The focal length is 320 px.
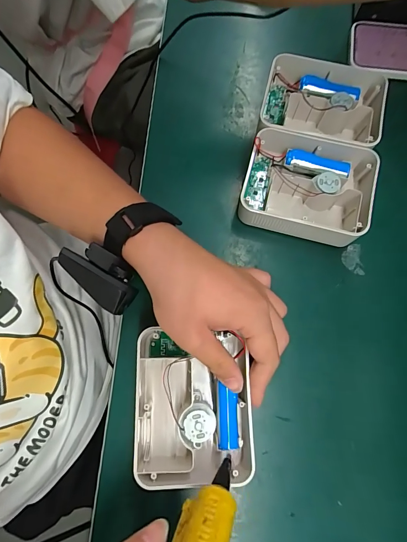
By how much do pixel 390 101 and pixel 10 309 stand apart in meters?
0.508

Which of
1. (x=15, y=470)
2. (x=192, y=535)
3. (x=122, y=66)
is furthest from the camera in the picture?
(x=122, y=66)

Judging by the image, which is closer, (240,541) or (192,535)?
(192,535)

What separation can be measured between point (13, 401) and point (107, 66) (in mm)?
522

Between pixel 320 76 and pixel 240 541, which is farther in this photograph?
pixel 320 76

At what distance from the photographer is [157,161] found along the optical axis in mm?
460

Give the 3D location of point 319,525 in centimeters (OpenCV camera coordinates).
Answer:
(10.4, 22.7, 28.9)

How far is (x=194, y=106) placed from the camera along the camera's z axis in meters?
0.378

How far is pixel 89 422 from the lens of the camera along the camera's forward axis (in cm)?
39.0

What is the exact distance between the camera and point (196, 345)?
25.7 centimetres

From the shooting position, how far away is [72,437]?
0.363m

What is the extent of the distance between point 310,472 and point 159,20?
2.257ft

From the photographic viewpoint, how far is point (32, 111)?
326mm

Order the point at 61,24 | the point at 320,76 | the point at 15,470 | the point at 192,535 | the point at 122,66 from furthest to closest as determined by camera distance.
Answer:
the point at 122,66 → the point at 61,24 → the point at 320,76 → the point at 15,470 → the point at 192,535

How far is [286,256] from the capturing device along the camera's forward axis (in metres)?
0.348

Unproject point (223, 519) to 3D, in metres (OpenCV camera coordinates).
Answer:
(0.014, 0.168, 0.219)

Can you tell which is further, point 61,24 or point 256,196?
point 61,24

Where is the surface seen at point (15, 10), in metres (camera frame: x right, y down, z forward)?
(-0.248, -0.344, 0.410)

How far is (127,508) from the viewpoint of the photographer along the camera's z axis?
277 millimetres

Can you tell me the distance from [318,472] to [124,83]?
23.71 inches

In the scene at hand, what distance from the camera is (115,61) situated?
52.7 centimetres

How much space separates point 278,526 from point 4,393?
276 millimetres

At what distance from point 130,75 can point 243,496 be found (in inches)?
24.24
